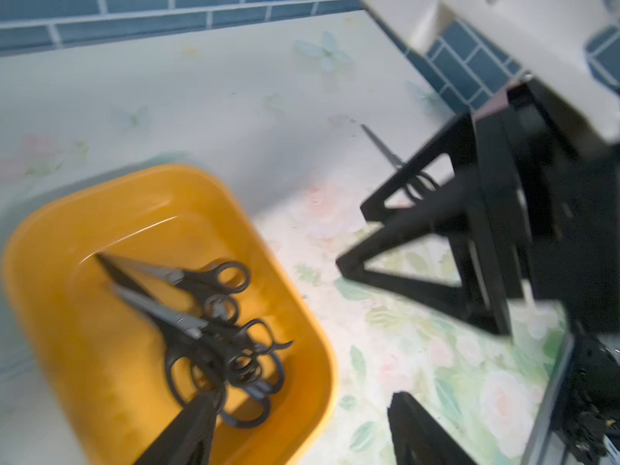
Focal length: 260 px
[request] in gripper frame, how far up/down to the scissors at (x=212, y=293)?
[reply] down 6.1 centimeters
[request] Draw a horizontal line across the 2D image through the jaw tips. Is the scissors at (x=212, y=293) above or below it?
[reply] above
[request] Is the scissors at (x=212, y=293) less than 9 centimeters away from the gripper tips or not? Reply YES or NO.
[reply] NO
